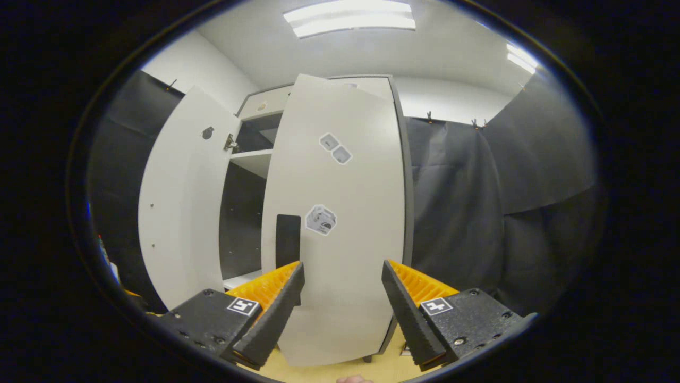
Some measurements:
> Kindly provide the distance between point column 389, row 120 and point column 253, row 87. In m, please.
2.135 m
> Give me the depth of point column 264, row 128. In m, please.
0.530 m
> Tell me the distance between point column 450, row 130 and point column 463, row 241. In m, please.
0.780 m
